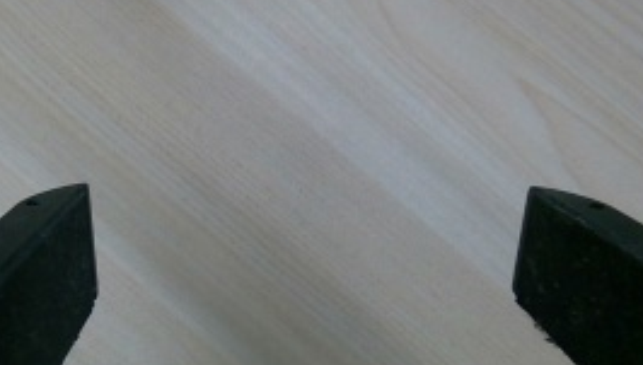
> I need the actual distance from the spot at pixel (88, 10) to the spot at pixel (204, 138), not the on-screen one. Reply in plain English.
6.5 centimeters or so.
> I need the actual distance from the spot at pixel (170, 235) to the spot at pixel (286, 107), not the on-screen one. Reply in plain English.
6.2 centimeters or so.
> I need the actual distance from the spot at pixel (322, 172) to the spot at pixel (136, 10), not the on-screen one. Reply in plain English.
9.2 centimeters or so.
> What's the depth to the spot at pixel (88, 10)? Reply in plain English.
Depth: 18.5 centimeters.
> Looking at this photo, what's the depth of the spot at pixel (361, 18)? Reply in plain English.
Roughly 20.6 centimeters from the viewpoint.
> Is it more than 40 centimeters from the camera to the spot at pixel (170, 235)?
no
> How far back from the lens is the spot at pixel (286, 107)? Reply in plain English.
The depth is 19.3 centimeters.
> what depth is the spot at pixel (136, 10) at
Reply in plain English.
18.9 centimeters from the camera.
